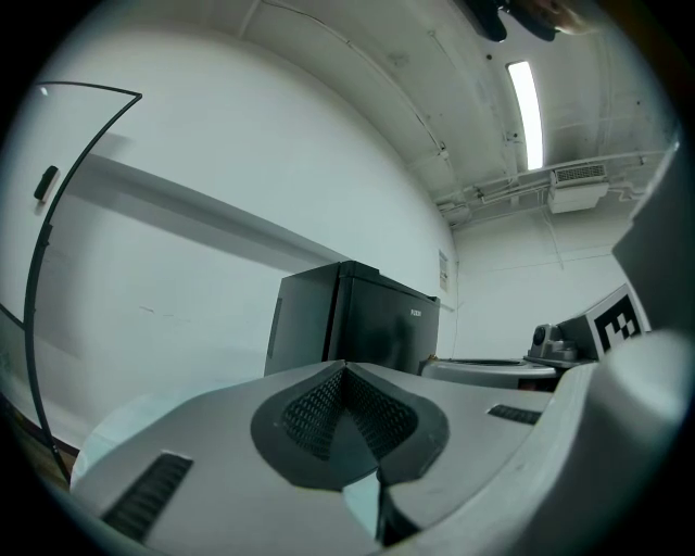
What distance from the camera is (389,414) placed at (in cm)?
6.0

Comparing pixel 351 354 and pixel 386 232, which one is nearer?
pixel 351 354

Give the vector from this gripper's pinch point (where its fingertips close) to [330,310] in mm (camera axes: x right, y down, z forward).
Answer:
(-37, -1, 157)

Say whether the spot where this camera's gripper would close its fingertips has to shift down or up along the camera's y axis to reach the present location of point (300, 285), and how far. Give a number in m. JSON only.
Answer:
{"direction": "up", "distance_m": 0.037}

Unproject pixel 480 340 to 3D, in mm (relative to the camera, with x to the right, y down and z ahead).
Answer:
(2011, 948, 2011)

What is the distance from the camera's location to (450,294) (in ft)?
7.282

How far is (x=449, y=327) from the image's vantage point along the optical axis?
2233 mm

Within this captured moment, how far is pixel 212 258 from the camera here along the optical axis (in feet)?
1.947

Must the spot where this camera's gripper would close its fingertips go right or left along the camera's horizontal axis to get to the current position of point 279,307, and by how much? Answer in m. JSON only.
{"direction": "left", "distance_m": 0.219}

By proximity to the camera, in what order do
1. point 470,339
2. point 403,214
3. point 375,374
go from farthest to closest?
point 470,339 → point 403,214 → point 375,374

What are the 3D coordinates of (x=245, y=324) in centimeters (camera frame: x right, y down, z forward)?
(-46.5, 20.9, 66.3)

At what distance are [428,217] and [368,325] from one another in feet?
6.999

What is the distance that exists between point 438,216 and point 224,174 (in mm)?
2640

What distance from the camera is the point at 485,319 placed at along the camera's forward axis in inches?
80.51

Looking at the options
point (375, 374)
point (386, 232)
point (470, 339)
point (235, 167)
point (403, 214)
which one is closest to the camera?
point (375, 374)

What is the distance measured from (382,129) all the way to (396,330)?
2.051 meters

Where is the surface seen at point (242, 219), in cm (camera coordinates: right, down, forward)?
(-47.0, -26.1, 63.6)

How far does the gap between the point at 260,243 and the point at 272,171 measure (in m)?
0.359

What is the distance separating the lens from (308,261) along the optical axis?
2.995 ft

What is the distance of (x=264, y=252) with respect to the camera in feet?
2.474

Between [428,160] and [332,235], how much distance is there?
5.382 feet

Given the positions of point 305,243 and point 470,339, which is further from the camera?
point 470,339

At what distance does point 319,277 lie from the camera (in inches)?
12.81

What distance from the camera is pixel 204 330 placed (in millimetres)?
543

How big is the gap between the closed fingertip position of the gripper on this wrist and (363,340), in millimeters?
162

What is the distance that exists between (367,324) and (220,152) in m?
0.885
